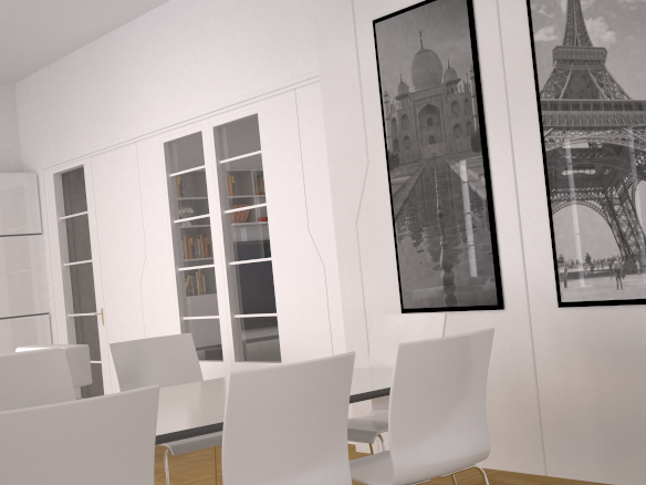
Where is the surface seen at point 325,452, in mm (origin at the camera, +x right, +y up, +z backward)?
(8, -646, -3024)

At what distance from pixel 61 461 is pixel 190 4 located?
589 centimetres

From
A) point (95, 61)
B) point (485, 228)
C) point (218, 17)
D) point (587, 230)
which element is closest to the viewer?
point (587, 230)

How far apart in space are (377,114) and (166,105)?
2747 millimetres

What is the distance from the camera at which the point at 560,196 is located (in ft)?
16.3

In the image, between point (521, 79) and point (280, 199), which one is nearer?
point (521, 79)

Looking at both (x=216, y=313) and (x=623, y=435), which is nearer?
(x=623, y=435)

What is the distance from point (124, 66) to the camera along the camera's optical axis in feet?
28.4

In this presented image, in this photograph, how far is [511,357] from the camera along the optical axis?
530cm

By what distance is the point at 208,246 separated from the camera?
310 inches

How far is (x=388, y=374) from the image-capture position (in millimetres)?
4122

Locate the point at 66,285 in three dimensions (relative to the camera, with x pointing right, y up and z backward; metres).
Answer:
(-2.60, -0.43, -9.90)

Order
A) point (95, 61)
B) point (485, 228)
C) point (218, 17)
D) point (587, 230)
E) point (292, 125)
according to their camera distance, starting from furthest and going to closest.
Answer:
point (95, 61), point (218, 17), point (292, 125), point (485, 228), point (587, 230)

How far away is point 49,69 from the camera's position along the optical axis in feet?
32.3

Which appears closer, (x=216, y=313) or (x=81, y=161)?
(x=216, y=313)

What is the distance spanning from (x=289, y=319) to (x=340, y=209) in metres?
1.12

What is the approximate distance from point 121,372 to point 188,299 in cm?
343

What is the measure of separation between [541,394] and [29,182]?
6647 millimetres

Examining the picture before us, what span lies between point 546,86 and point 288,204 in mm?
2467

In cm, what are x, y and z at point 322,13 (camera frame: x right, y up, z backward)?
(0, 147, -632)

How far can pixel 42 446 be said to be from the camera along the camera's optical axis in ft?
7.84

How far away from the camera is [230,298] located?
7626mm

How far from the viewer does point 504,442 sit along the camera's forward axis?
17.6 feet
